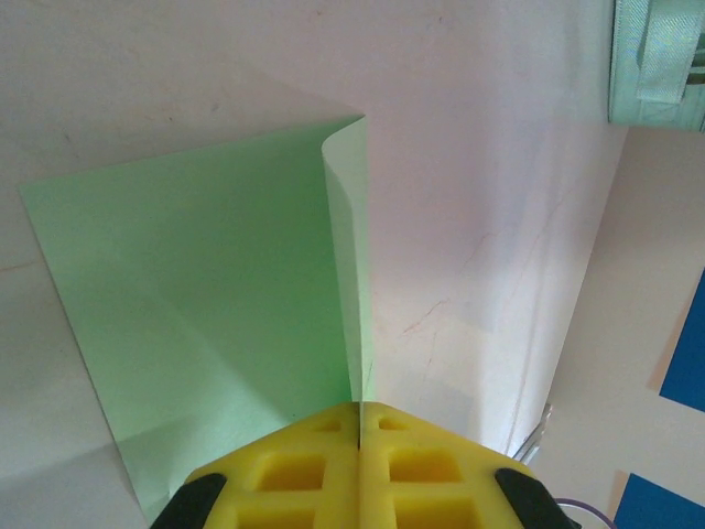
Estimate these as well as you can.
need the TCP aimed at the sheet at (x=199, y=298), camera frame up or down?
Up.

What is the lateral distance, with direction, from the gripper tips to the sheet?
1.6 inches to the left.

Along the tool's pointing axis, how far past the tip is the sheet?
1.0 inches.

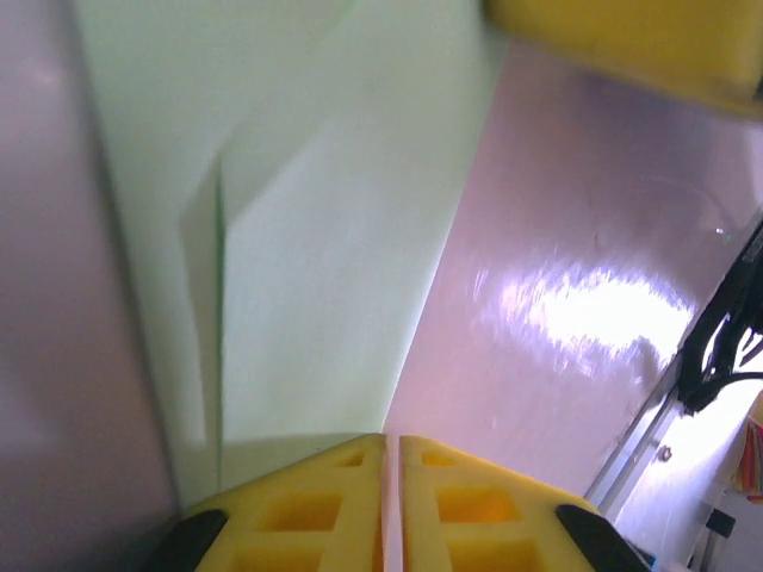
need the TCP aimed at the paper at (x=310, y=237), camera frame up or down?
Up.

What is the lateral distance, with direction, from the gripper tips to the paper at (x=310, y=237)?
0.5 inches to the left.

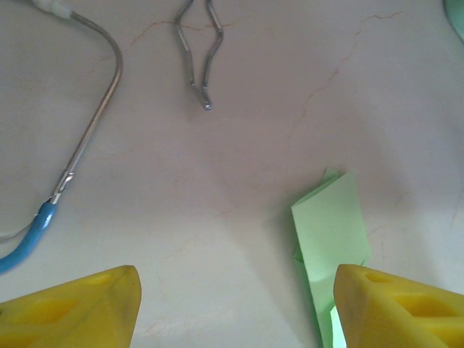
What is the lateral distance, with direction, from the gripper tips to the folded paper at (x=330, y=221)?
3.9 inches to the right.

